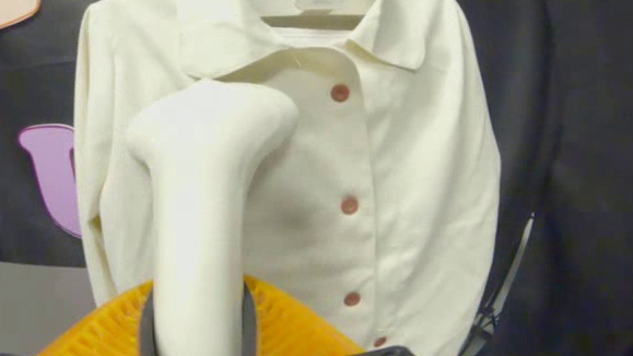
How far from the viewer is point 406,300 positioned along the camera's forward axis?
332 mm

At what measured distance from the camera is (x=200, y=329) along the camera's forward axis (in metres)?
0.10

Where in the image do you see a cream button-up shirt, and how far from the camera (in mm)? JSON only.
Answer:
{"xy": [391, 159], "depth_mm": 301}

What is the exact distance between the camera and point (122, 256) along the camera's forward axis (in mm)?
240

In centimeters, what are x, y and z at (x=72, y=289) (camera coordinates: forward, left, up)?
(38.8, 31.3, -19.4)

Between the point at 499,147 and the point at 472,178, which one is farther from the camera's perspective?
the point at 499,147

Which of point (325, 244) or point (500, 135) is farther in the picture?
point (500, 135)

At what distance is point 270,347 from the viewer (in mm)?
91

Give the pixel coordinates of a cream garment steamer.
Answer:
(207, 203)

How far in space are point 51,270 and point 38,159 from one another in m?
0.31

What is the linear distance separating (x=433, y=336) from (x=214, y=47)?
1.313 feet

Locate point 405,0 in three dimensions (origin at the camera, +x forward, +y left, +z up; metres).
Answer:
(0.314, -0.103, 0.194)

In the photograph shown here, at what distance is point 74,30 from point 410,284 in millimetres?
727

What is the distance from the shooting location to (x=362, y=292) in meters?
0.30

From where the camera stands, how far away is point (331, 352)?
9.1 centimetres

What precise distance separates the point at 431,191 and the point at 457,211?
0.05 meters

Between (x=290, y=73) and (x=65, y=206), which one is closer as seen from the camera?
(x=290, y=73)

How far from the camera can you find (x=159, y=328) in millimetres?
99

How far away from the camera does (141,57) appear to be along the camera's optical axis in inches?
9.21
